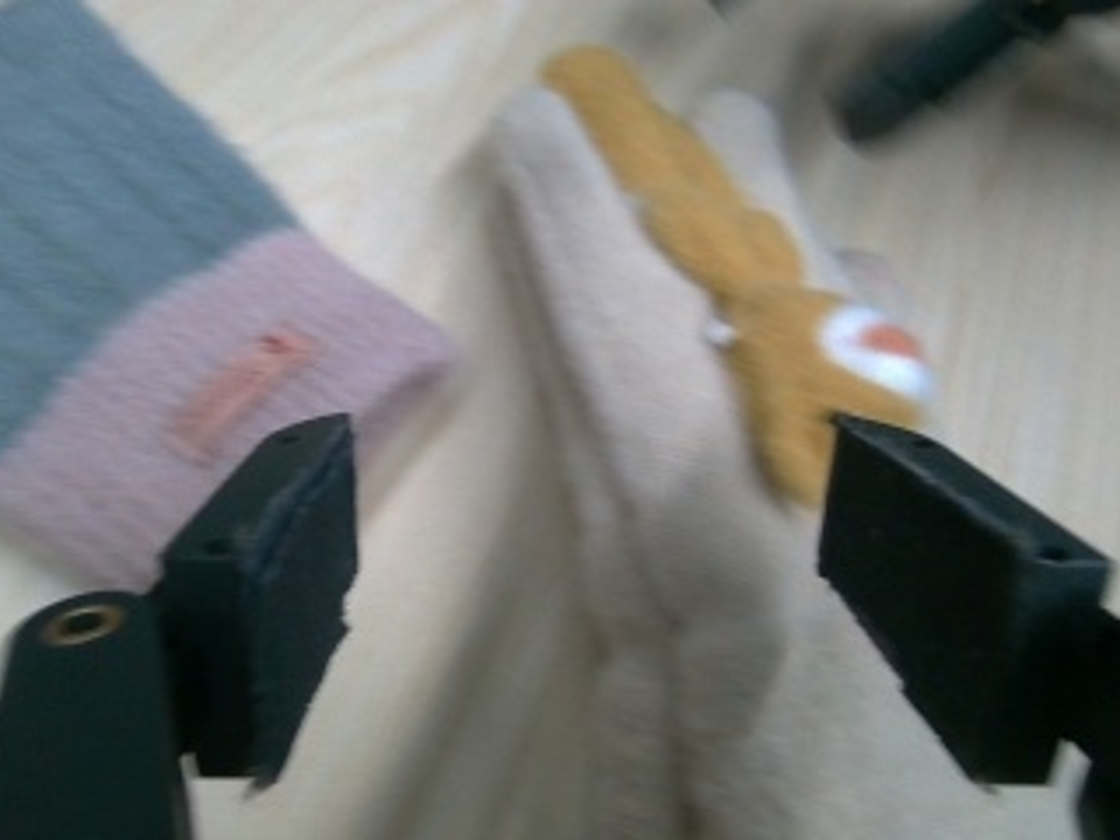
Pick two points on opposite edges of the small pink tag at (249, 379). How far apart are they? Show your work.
Actual span ≈ 3.1 cm
Edge pixels: (180, 449), (296, 333)
Apparent span = √((296 − 180)² + (449 − 333)²) = 164 px
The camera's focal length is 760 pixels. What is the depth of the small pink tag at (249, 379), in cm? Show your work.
Depth = focal length × actual span / apparent span = 760 × 3.1 / 164 = 14.4 cm
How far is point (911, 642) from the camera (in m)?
0.09
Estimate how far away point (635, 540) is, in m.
0.15
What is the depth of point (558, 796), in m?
0.14
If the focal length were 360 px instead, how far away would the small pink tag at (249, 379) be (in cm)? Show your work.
Depth = focal length × actual span / apparent span = 360 × 3.1 / 164 = 6.8 cm
